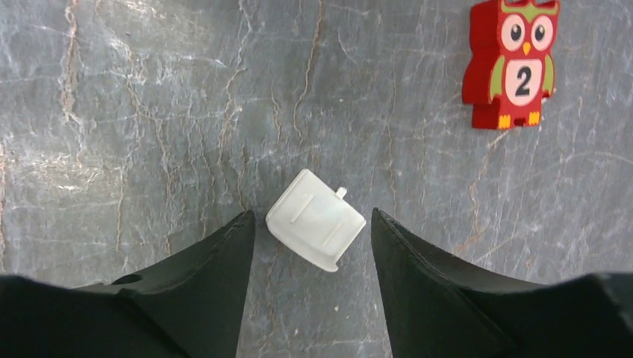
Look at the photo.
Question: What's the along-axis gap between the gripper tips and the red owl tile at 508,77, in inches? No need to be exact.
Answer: 3

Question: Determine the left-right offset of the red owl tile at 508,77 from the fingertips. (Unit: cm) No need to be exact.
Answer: right 11

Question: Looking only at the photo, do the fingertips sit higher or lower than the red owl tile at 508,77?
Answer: lower

